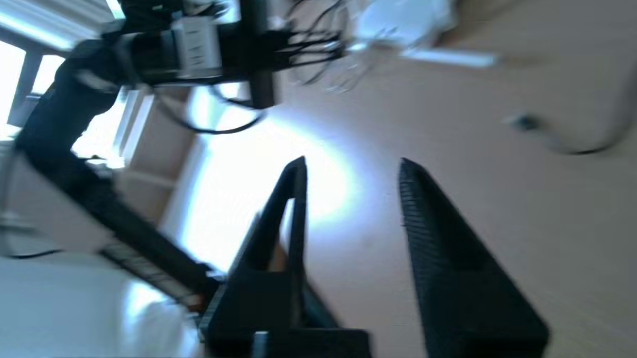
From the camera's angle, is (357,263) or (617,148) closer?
(617,148)

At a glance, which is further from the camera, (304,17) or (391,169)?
(304,17)

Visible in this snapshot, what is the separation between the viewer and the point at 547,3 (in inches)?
14.14

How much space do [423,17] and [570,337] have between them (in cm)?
42.5

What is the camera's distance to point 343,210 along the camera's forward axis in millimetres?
570

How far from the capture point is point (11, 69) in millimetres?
2061

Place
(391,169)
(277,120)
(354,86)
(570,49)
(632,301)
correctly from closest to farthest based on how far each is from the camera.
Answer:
(632,301), (570,49), (391,169), (354,86), (277,120)

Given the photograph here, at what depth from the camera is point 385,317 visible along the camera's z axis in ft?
1.441

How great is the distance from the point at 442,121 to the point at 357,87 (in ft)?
0.740

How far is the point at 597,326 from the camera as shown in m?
0.260

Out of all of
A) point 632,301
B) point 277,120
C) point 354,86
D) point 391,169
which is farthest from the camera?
point 277,120

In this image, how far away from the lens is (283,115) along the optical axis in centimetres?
87.3

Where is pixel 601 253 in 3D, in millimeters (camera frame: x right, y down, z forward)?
(229, 60, 269)

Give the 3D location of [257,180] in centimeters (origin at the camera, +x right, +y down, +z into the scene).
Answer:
(-15.7, 0.5, 89.2)

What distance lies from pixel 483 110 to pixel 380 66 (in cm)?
23.6

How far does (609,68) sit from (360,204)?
1.107ft

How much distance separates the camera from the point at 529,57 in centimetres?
36.2

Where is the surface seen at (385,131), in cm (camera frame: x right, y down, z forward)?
(10.5, -7.4, 53.0)

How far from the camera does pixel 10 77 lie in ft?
6.772

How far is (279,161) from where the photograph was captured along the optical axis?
0.825 meters

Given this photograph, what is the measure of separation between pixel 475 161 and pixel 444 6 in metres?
0.236

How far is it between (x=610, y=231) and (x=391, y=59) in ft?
1.300
